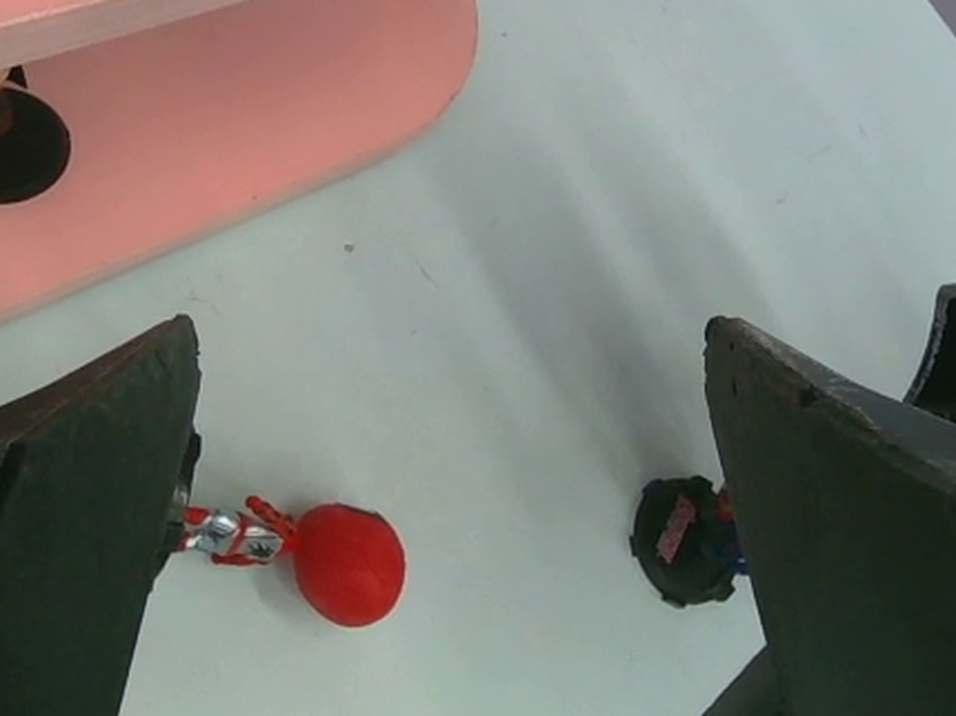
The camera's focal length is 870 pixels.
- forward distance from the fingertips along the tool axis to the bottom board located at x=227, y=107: 19 centimetres.
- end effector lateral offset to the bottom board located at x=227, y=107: 9 centimetres to the left.
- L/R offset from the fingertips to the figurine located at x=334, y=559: 4 centimetres to the left.
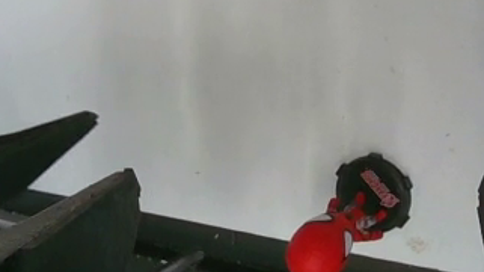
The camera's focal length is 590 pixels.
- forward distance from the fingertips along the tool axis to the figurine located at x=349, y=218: 10 centimetres.
